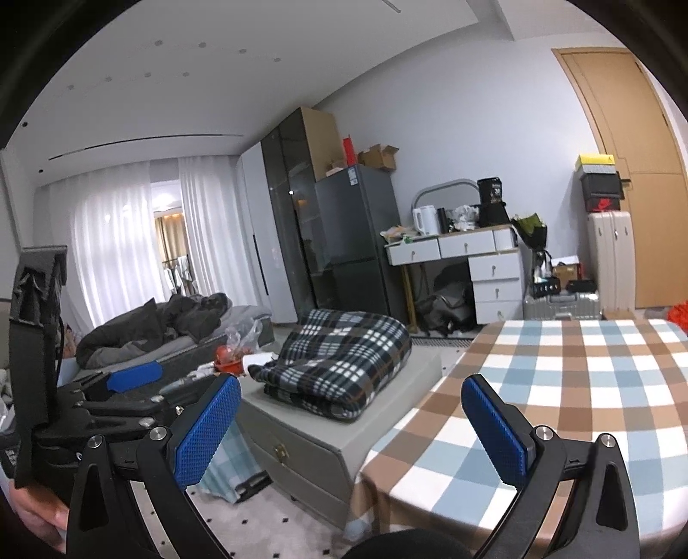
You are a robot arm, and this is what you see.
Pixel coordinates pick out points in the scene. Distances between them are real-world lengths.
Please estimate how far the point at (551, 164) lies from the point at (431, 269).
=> 1.36 m
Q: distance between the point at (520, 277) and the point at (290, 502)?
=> 1.62 m
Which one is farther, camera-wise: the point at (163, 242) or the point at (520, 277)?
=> the point at (163, 242)
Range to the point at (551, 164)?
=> 1.32 m
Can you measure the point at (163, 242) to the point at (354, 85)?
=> 2.86 m
